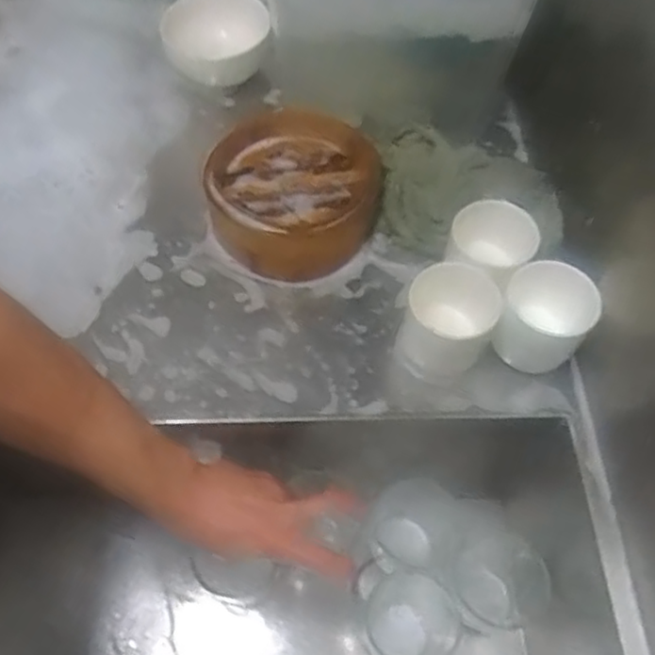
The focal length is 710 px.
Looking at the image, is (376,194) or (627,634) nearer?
(627,634)

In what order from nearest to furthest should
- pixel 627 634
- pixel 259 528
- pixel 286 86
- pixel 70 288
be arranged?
pixel 627 634, pixel 259 528, pixel 70 288, pixel 286 86

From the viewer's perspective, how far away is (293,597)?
79.4cm

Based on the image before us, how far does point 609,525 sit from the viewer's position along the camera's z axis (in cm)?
51.1

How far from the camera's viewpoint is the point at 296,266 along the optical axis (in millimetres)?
589

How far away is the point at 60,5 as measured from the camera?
32.29 inches

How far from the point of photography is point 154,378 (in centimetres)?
55.9

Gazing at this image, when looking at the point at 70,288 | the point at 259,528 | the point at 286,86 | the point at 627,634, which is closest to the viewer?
the point at 627,634

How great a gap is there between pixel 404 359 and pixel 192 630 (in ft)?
1.09

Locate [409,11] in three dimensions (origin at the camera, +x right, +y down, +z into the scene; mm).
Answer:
(68, -266, 611)

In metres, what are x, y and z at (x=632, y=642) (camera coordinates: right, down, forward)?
(0.200, 0.207, 0.474)

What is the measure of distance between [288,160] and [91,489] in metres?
0.37

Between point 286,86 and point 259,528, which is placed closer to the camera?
point 259,528

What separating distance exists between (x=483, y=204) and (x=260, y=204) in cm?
18.4

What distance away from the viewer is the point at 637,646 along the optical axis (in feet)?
1.54

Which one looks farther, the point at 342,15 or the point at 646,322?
the point at 342,15

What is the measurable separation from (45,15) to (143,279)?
0.41m

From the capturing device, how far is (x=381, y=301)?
0.60m

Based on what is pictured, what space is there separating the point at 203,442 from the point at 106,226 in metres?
0.22

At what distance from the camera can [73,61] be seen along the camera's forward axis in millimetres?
769

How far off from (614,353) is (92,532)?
50.0 cm

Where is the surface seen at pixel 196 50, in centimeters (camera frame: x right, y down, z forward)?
(-13.7, -28.7, 73.5)

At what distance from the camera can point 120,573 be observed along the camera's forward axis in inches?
26.16
